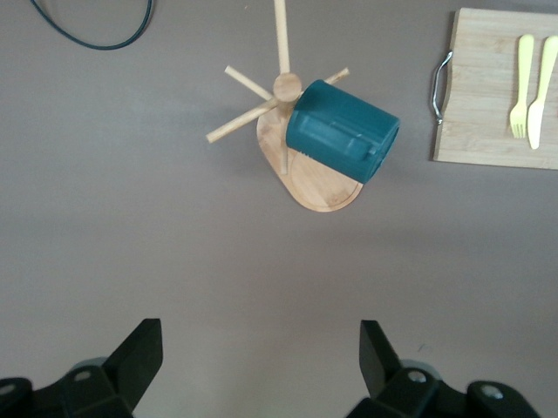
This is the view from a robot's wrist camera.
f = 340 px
Q1. Which has the larger distance to the camera, the cup at pixel 342,131 or the point at 152,236?
A1. The point at 152,236

Q2. So how far away from us is the point at 91,336 in this picture in millimeters? Roughly is fine.
A2. 648 millimeters

Q3. What's the depth of the point at 259,144 in this frame in millimeters? Roughly is fine.
A3. 581 millimeters

Q4. Please report the distance between the lens and the rack at pixel 318,183. Answer in millimeters. Roughly is fine.
A4. 583 millimeters

Q5. distance camera the point at 168,337
Answer in millimeters. Roughly is fine.
A5. 648 millimeters

